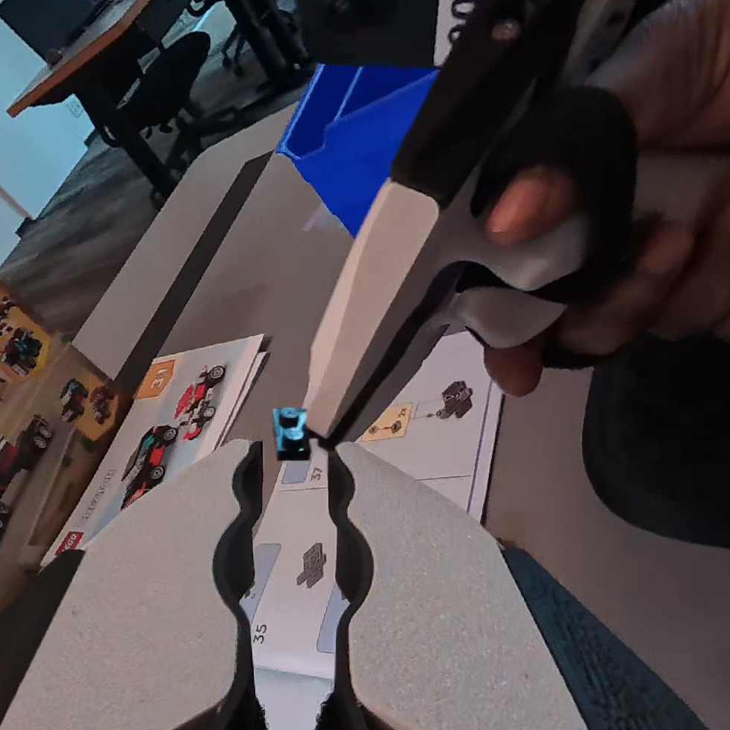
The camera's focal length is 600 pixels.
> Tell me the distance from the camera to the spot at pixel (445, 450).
29.4 centimeters
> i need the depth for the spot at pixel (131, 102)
279.9 centimeters
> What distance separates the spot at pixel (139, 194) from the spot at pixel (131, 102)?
85.1 centimeters
